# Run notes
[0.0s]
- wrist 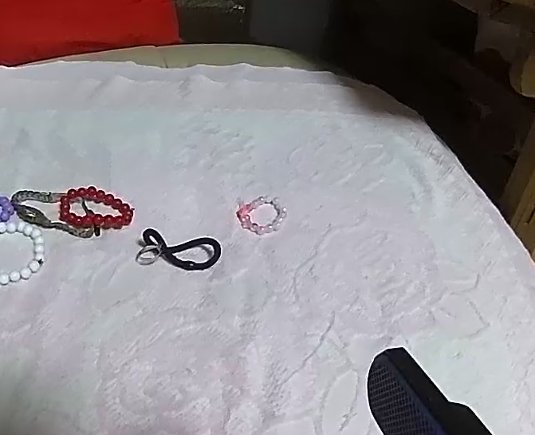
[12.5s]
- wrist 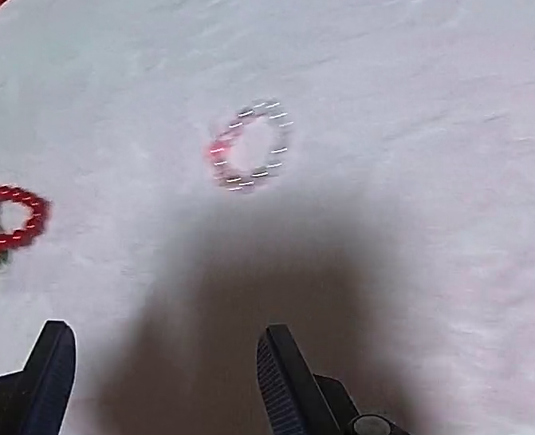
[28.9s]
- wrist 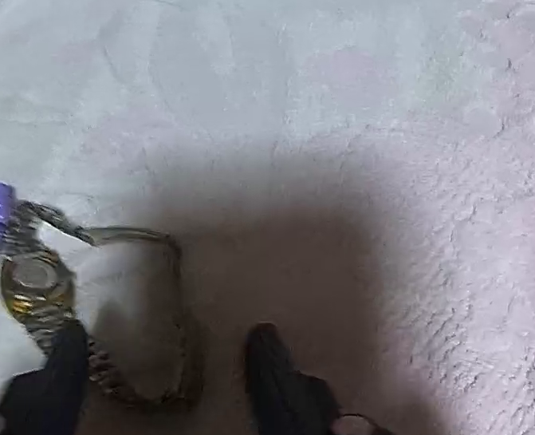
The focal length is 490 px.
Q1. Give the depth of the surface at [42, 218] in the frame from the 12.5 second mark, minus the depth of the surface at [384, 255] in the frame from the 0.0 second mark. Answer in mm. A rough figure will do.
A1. -184 mm.

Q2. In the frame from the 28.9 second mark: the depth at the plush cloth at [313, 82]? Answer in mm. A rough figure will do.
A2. 189 mm.

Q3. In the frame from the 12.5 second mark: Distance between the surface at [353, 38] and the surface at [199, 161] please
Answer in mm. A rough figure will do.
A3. 103 mm.

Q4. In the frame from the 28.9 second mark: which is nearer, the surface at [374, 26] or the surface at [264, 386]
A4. The surface at [264, 386].

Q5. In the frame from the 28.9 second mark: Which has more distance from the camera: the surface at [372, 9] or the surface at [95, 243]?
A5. The surface at [372, 9].

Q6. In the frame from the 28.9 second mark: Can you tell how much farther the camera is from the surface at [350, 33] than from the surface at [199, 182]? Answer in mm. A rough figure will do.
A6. 35 mm.

